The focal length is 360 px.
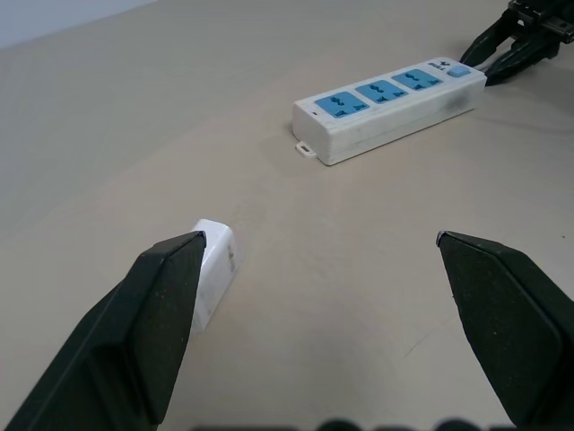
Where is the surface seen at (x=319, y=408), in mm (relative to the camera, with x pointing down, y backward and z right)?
(84, -155, 14)

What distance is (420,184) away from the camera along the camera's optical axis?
25.5 centimetres

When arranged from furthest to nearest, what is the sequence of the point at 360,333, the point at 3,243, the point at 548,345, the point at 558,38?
the point at 558,38
the point at 3,243
the point at 360,333
the point at 548,345

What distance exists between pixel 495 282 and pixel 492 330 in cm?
1.1

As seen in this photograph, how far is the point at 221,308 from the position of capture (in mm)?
193

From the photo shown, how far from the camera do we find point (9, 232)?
24.0cm

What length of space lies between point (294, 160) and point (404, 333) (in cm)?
15.6

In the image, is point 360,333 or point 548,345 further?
point 360,333

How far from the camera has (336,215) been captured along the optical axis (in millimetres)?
239

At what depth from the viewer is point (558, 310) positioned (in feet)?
0.202

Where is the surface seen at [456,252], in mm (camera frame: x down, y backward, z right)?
(9, -93, 45)

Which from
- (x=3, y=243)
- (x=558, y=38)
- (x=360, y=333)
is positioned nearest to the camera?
(x=360, y=333)

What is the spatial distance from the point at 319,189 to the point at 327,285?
8.1 centimetres

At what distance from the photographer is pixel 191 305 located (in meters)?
0.090

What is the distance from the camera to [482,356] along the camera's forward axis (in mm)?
81

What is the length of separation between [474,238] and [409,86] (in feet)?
0.775

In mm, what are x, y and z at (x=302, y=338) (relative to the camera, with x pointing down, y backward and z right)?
(61, -179, 8)

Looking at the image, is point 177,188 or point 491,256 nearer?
point 491,256

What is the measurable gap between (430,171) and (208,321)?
190mm

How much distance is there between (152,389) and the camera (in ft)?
0.216

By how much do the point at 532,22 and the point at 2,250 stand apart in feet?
1.540

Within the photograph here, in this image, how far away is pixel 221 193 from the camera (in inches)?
10.13
